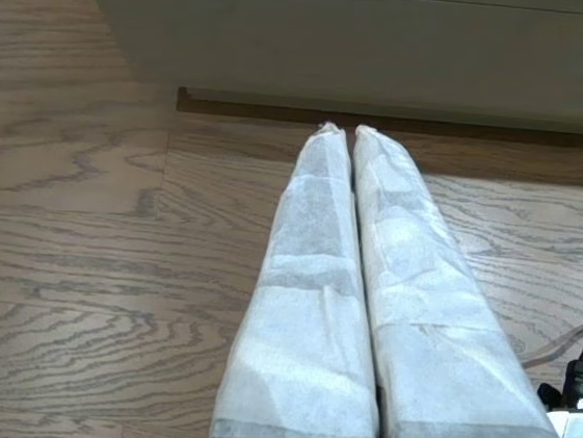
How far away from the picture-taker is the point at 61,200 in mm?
921

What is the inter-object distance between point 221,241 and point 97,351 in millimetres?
211

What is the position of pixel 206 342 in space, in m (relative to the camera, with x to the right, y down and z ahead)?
(-0.108, 0.157, 0.866)

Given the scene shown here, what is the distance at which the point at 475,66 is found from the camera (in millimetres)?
705

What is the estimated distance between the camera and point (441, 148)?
0.916 meters

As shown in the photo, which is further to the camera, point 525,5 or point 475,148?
point 475,148

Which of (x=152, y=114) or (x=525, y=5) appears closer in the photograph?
(x=525, y=5)

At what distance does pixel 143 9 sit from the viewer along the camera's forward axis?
0.671m

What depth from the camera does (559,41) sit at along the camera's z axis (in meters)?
0.636

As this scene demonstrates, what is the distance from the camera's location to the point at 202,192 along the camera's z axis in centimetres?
91.5

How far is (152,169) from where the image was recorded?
0.927 metres

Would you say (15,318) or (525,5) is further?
(15,318)

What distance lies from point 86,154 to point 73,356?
0.898 feet

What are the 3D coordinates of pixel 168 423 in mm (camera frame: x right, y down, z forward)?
(-152, 253, 846)

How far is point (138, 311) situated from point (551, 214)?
0.556 m

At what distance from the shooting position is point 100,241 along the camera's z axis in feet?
2.969

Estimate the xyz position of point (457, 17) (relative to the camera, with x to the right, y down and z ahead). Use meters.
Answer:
(0.154, -0.187, 0.617)

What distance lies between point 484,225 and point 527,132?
14.6 centimetres

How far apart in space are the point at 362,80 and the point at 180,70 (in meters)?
0.218

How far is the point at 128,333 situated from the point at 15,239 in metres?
0.206

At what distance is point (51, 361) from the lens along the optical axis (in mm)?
871
